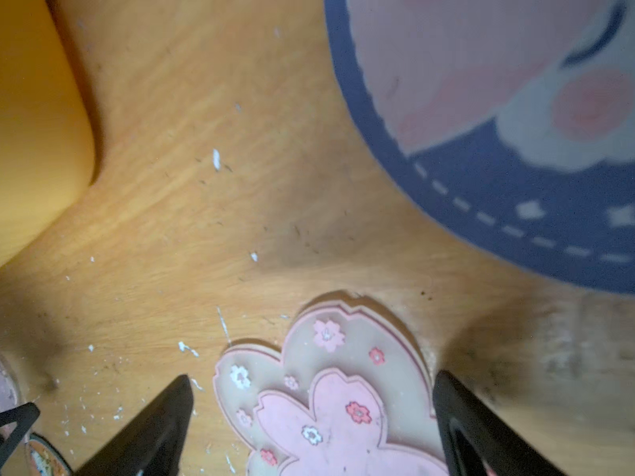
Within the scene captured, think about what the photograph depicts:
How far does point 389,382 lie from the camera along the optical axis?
0.111 m

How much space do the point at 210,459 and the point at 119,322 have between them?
0.109 metres

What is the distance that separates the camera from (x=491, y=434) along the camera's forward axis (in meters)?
0.071

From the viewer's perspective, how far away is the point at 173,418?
0.083 meters

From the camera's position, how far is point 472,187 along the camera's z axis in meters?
0.084

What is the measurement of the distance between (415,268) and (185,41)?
129mm

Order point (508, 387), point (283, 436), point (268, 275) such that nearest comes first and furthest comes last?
point (508, 387) < point (268, 275) < point (283, 436)

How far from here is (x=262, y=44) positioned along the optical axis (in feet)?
0.327

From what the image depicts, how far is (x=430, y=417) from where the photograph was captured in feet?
0.350

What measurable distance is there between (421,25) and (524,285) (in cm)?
7.9

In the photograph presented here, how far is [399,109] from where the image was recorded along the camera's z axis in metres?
0.087

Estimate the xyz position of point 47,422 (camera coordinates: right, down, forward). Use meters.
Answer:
(-0.314, 0.200, 0.293)

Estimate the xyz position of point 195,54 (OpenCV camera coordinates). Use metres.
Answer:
(-0.053, -0.074, 0.112)

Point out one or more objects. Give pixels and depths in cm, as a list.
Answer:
- scuffed wooden table (210, 207): 12.7 cm
- pink blossom-shaped coaster (333, 415): 12.6 cm
- round blue coaster (539, 197): 7.9 cm

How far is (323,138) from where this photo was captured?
0.099 meters

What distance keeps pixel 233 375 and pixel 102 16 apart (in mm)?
187

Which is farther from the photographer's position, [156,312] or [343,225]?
[156,312]

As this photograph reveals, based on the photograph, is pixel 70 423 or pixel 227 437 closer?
pixel 227 437
